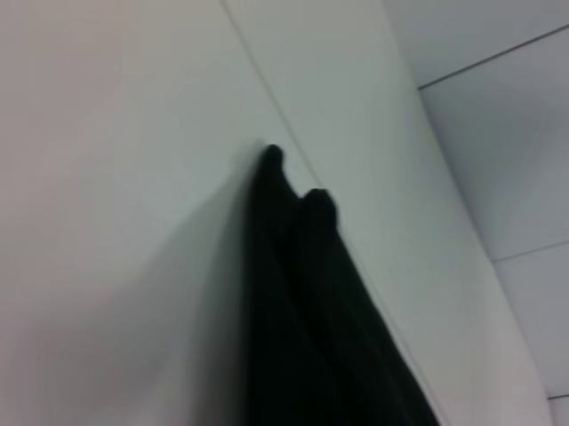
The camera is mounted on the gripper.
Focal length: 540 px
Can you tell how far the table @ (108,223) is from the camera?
The table @ (108,223) sits 19.1 centimetres from the camera.
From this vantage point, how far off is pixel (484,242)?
The camera sees pixel (484,242) at a depth of 101.9 centimetres.
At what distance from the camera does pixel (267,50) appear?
In camera coordinates, pixel (267,50) has a depth of 37.6 centimetres.
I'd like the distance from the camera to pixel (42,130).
Pixel (42,130) has a depth from the camera of 17.7 centimetres.
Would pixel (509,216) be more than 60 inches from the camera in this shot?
no
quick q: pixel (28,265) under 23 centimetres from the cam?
yes
